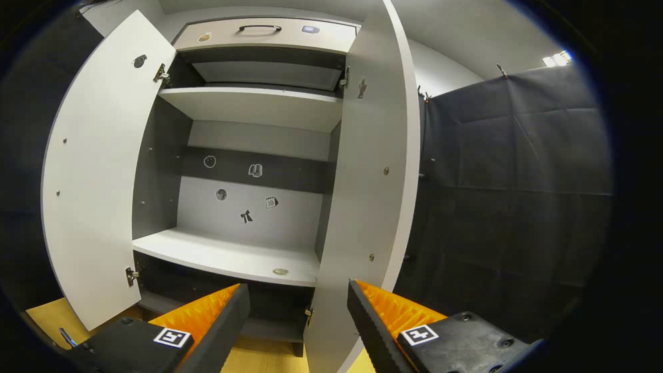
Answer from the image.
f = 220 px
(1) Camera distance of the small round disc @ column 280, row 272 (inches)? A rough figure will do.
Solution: 17
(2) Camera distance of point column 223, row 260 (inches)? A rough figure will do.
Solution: 17
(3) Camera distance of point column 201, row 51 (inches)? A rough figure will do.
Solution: 15
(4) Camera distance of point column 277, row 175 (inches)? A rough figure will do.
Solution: 26
